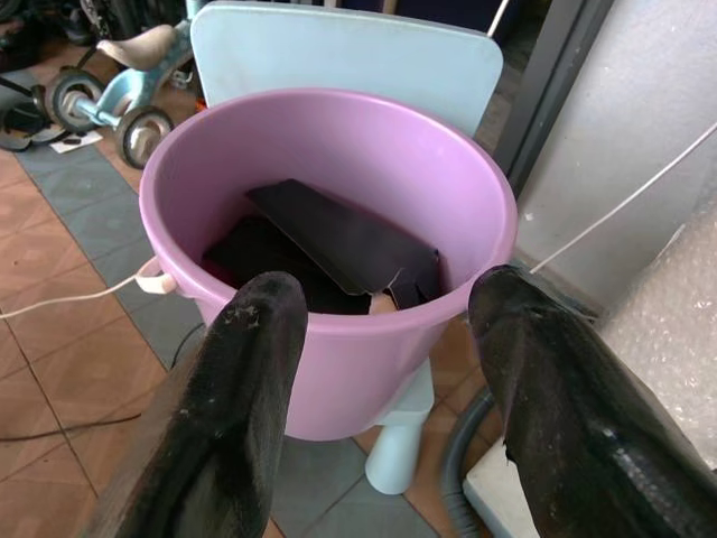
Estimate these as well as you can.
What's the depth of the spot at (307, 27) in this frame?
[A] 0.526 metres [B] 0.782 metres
A
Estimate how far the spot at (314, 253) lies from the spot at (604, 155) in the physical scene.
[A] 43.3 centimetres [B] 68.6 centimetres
B
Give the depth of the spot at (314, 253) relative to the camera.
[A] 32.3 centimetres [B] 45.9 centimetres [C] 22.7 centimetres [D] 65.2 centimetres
B
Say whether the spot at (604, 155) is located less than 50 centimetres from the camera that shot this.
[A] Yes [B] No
B
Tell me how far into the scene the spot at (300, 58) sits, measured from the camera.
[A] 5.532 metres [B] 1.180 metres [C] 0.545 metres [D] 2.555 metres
C
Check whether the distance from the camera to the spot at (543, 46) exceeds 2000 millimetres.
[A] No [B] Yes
A
